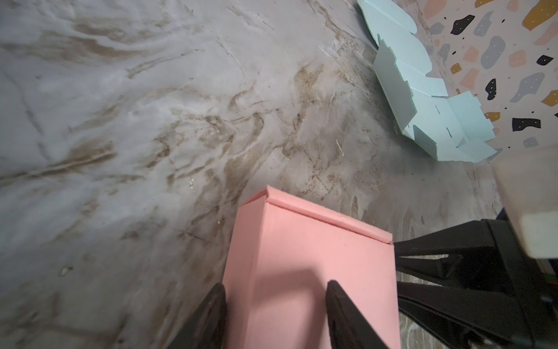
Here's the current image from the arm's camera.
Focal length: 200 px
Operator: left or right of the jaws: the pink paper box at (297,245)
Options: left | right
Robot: right
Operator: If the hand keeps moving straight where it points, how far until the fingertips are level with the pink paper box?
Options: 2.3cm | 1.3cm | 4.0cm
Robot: 1.3cm
